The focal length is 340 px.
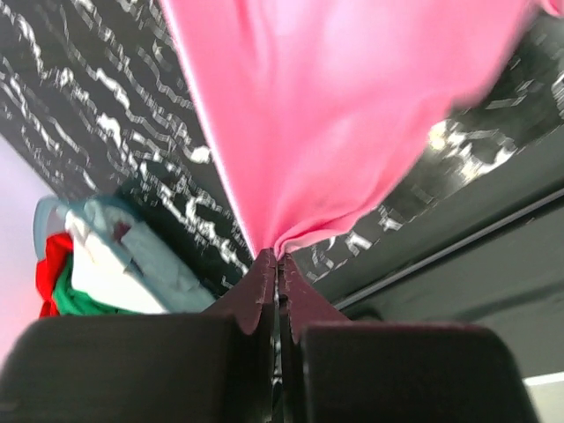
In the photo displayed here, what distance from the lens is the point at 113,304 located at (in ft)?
1.308

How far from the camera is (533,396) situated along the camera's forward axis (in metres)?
0.285

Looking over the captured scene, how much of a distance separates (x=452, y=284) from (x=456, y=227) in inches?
2.04

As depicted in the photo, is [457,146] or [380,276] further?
[380,276]

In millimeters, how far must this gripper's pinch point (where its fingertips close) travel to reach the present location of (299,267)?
212

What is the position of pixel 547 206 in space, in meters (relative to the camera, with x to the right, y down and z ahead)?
(0.171, -0.005, 0.219)

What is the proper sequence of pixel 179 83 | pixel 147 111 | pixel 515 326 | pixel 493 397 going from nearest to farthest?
pixel 493 397 → pixel 515 326 → pixel 179 83 → pixel 147 111

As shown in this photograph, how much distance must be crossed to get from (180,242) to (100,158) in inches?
6.08

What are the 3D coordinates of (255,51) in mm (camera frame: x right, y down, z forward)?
(-19, -108, 227)

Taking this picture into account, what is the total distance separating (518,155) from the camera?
0.704ft

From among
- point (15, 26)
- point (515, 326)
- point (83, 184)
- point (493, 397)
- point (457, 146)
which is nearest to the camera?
point (493, 397)

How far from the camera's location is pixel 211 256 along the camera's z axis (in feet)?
1.400

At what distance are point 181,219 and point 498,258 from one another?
1.093 feet

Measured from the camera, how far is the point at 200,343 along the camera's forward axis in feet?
0.107

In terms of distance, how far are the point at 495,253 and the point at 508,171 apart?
0.063 metres

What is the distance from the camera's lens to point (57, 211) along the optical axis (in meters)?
0.433

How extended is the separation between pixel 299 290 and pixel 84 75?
1.354ft

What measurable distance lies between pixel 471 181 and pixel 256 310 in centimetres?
20.9

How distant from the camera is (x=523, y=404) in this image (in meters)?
0.029

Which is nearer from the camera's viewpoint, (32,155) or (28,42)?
(28,42)

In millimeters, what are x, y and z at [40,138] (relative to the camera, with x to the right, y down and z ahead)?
(-362, -113, 505)

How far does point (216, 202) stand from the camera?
374mm

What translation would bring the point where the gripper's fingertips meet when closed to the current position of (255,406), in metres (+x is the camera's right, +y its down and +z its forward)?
(-0.003, 0.017, -0.085)

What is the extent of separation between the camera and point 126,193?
45.7 centimetres

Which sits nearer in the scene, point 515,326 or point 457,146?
point 457,146

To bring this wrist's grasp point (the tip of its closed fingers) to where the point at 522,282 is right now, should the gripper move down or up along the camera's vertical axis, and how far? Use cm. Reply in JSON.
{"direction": "down", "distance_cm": 3.0}

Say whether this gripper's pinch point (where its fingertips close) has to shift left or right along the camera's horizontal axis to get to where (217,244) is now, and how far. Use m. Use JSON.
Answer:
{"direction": "left", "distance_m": 0.077}
